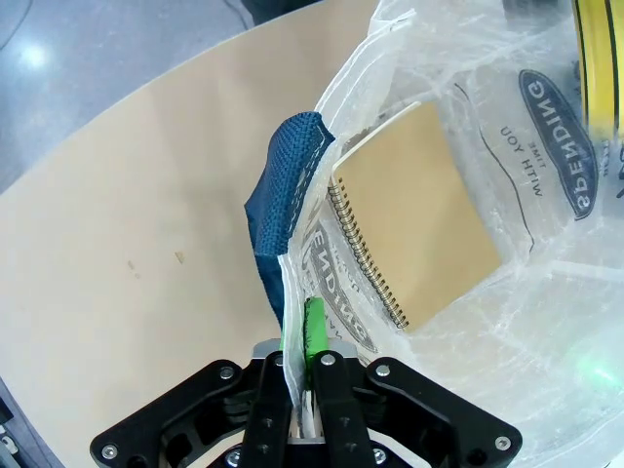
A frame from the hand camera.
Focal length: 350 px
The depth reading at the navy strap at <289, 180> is 12 cm.
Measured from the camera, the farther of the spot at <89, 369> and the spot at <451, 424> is the spot at <89, 369>.
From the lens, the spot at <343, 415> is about 9 cm away.
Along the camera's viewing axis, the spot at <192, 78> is 34 cm out.
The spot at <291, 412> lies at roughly 9 cm from the camera.
